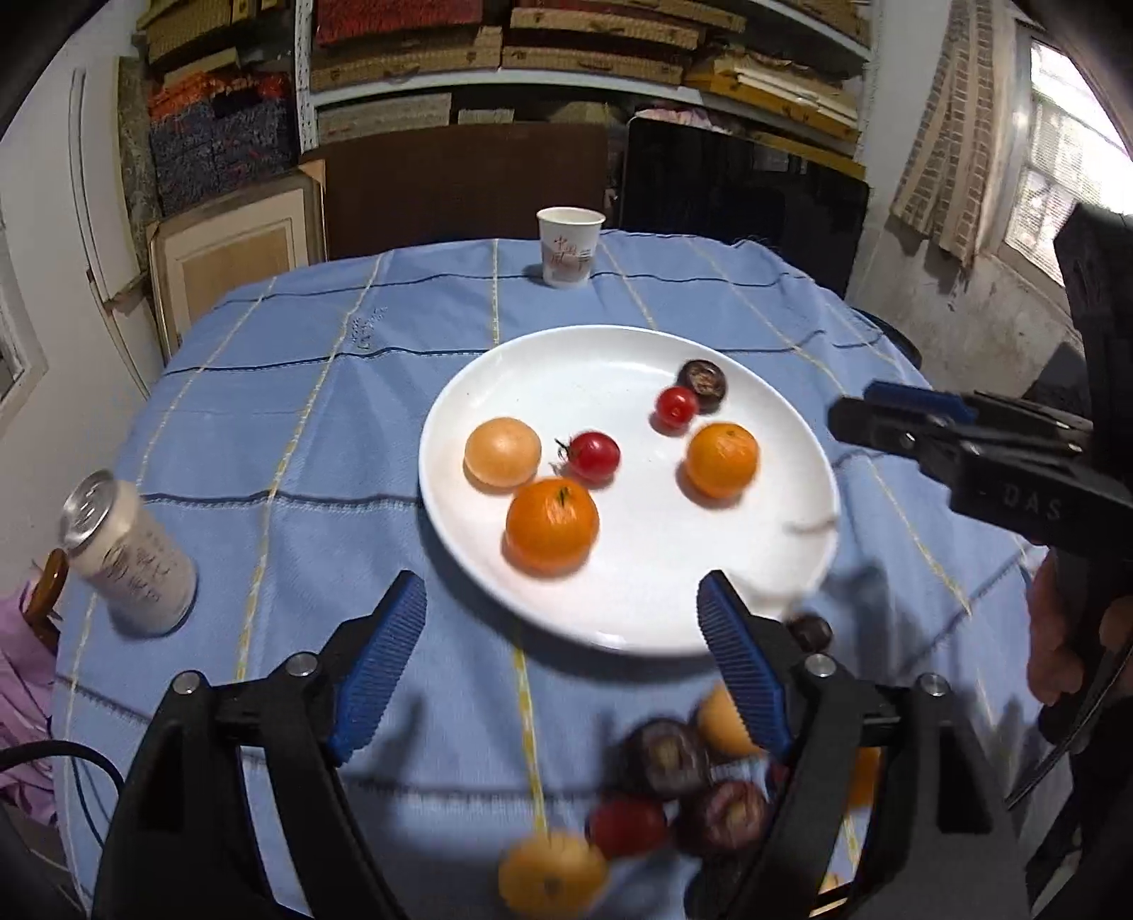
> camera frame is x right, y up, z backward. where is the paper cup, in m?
(0.008, 0.246, -0.409)
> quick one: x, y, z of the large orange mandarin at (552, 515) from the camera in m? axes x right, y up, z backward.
(-0.003, -0.022, -0.200)
